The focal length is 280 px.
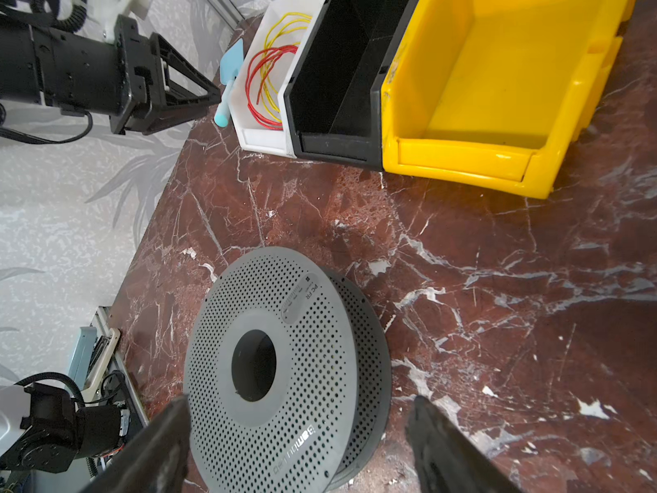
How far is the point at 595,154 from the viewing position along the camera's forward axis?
8.54 inches

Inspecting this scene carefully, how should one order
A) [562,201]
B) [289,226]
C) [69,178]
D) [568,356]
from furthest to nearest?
[69,178] > [289,226] > [562,201] > [568,356]

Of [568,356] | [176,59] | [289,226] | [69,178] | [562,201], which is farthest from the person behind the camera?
[69,178]

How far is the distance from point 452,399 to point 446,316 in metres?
0.056

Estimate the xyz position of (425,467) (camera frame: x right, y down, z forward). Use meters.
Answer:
(0.028, 0.061, 0.085)

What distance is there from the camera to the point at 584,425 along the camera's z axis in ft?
0.593

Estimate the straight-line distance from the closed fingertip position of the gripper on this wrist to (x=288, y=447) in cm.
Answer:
13.3

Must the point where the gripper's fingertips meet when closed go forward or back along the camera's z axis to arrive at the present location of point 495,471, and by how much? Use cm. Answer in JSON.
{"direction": "back", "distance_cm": 2.6}

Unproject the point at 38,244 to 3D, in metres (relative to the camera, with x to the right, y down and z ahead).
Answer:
(-0.594, -0.005, 0.500)

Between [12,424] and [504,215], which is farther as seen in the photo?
[12,424]

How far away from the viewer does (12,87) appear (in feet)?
0.604

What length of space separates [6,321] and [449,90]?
33.50 inches

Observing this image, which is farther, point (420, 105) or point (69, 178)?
point (69, 178)

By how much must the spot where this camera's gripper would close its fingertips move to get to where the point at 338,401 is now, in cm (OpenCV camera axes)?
(1.8, 4.6, 9.4)

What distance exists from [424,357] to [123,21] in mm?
362

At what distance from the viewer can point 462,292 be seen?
232mm

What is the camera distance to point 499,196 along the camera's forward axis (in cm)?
23.9

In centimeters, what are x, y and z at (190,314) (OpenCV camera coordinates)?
(-21.8, 10.0, 41.1)

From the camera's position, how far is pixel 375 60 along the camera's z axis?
34.9 centimetres

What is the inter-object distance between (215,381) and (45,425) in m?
0.263

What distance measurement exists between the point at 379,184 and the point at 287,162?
0.500 ft

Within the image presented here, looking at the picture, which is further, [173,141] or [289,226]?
[173,141]

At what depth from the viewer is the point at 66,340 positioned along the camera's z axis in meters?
0.580

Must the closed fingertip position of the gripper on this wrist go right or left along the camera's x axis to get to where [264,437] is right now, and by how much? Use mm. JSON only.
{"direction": "left", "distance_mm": 38}

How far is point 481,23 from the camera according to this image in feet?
0.934

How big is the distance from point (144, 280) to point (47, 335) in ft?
0.933

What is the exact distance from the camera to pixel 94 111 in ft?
0.746
